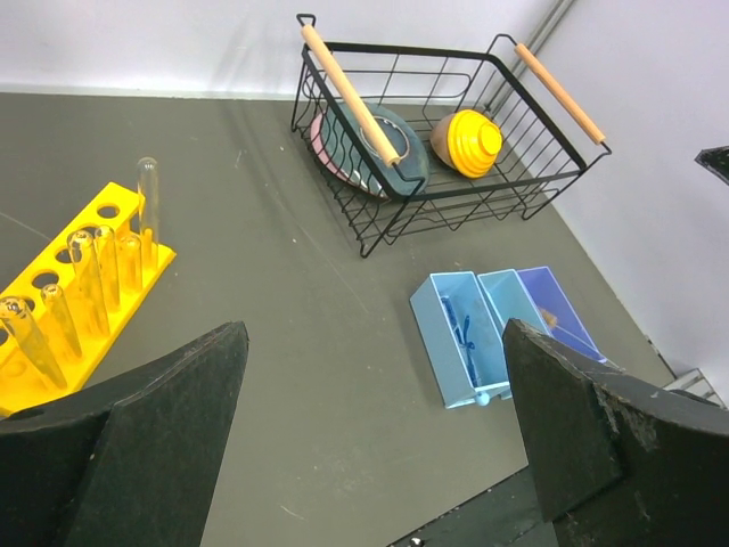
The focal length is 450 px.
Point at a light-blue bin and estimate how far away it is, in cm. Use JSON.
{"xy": [459, 287], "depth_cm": 65.5}
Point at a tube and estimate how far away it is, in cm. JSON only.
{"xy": [82, 251], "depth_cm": 38.4}
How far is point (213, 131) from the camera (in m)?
0.699
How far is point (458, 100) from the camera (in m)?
0.992
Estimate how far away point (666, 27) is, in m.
0.760
